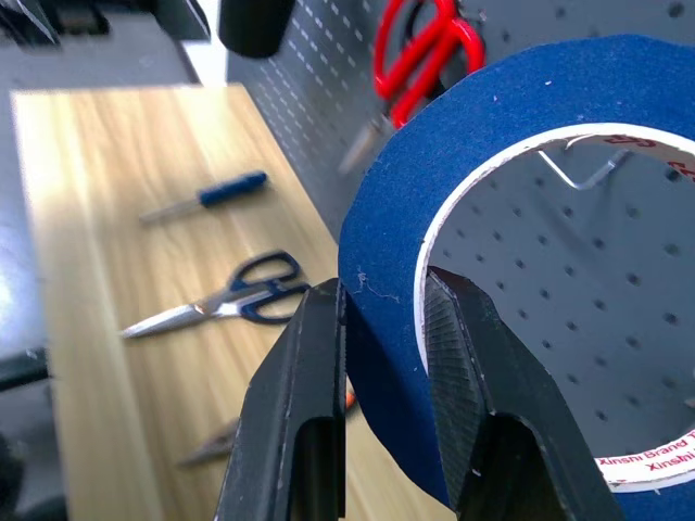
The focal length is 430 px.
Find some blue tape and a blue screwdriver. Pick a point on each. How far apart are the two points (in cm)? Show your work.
Blue tape: pixel (633, 80), depth ≈ 9.6 cm
Blue screwdriver: pixel (211, 195), depth ≈ 48.7 cm
Gap across the image ≈ 21.9 cm
Depth gap = 48.7 − 9.6 = 39.1 cm
Distance = √(gap across the image² + depth gap²) = √(21.9² + 39.1²) = 44.8 cm
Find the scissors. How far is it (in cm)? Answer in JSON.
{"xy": [242, 297], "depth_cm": 41.7}
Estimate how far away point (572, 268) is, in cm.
26.2
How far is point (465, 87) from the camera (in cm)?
10.1
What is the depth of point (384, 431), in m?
0.093
